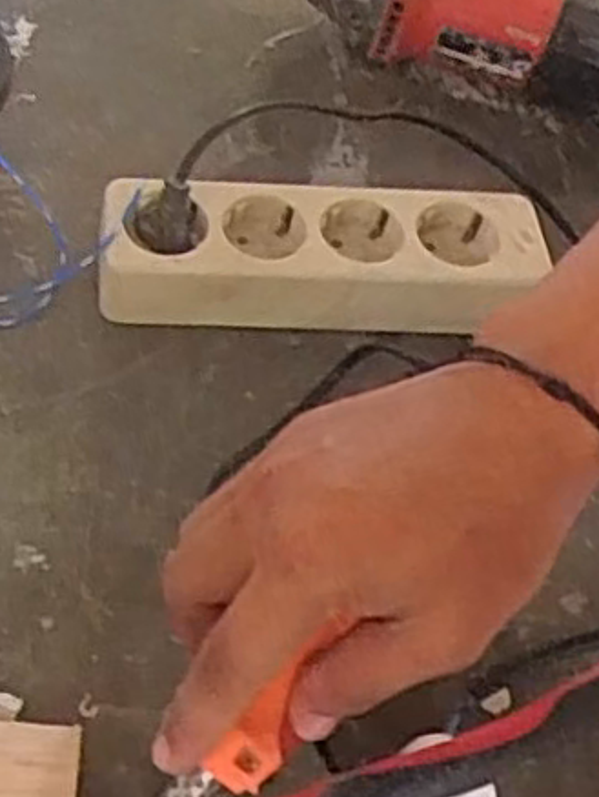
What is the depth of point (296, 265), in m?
0.489
